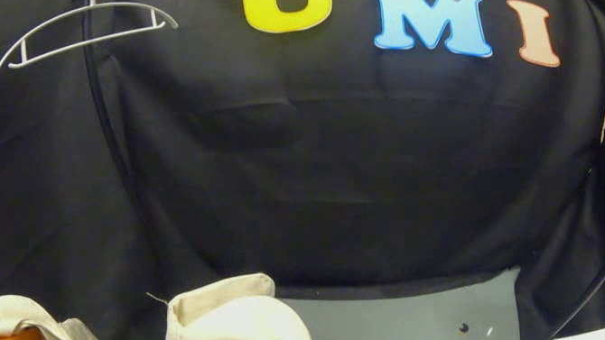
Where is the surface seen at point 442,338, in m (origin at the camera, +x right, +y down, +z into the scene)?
(0.578, 0.730, 0.864)

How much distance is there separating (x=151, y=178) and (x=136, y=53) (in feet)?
1.84

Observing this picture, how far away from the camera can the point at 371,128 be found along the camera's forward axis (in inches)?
35.13

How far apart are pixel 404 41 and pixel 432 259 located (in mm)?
981

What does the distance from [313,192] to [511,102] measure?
2.643 feet

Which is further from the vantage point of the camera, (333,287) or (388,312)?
(333,287)

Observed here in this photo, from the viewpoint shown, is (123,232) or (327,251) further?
(327,251)

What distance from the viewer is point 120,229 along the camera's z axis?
85.2 cm

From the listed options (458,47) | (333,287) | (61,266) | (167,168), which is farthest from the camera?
(333,287)

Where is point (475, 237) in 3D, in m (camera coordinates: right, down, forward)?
(0.737, 0.285, 1.035)

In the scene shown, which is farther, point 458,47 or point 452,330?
point 452,330

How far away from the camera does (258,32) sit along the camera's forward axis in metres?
0.80

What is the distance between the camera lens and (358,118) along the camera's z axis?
884 millimetres

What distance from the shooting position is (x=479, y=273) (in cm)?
113.1

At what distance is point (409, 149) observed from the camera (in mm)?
903

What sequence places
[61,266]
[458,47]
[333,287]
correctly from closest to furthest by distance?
[61,266], [458,47], [333,287]

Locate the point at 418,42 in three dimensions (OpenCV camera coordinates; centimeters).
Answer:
(33.8, -46.3, 75.1)

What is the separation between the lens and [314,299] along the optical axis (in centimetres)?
114.7

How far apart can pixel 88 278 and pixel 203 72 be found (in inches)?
33.03

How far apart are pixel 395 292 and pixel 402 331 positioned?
22.5 centimetres

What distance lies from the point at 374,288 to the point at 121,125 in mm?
1305

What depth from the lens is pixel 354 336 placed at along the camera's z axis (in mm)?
933

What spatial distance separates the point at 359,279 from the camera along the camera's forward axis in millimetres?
1184
